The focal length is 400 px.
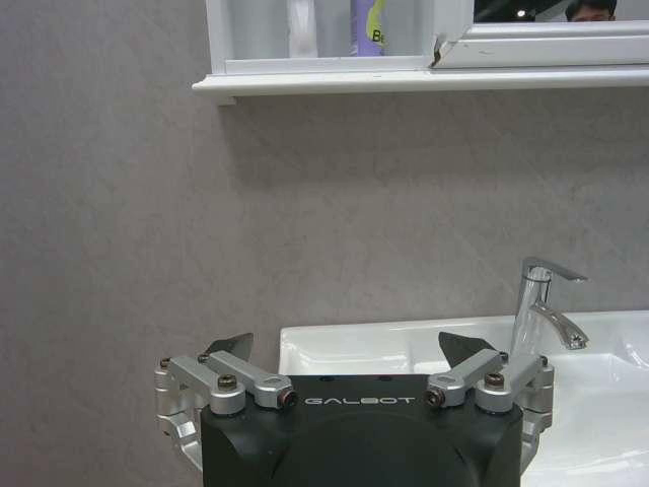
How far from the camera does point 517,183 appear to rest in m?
0.65

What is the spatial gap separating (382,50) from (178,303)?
1.660 feet

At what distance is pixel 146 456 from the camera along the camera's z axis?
75.0cm

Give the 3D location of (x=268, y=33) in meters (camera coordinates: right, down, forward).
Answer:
(-0.084, -0.311, 0.577)

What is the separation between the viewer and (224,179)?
2.069 feet

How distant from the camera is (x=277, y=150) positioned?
2.042ft

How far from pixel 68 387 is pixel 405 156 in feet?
2.33

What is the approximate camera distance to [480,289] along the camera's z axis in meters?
0.69

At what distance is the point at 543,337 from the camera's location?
27.13 inches

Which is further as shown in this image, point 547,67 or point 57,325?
point 57,325

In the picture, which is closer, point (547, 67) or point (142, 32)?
point (547, 67)

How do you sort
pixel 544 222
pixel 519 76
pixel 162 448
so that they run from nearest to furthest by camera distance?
pixel 519 76, pixel 544 222, pixel 162 448

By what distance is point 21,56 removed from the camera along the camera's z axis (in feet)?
1.90

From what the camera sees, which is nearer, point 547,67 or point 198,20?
point 547,67

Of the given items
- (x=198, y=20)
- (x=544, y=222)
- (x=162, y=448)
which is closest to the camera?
(x=198, y=20)

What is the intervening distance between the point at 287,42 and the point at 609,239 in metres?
0.62

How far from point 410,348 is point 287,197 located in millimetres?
325

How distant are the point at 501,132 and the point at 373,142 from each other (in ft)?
0.67

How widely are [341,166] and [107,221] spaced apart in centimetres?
38.6

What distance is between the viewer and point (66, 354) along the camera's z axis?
693mm

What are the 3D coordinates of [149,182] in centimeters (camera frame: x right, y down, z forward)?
(-27.9, -10.4, 62.8)

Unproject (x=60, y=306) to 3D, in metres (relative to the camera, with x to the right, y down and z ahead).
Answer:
(-0.452, 0.100, 0.672)

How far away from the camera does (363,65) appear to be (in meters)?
0.51
